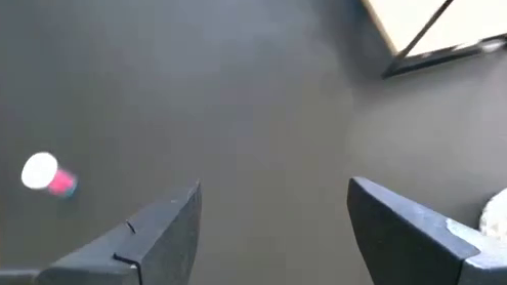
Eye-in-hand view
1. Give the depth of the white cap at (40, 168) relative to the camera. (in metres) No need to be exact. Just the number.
0.31
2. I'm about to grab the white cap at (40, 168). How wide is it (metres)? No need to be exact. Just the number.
0.03
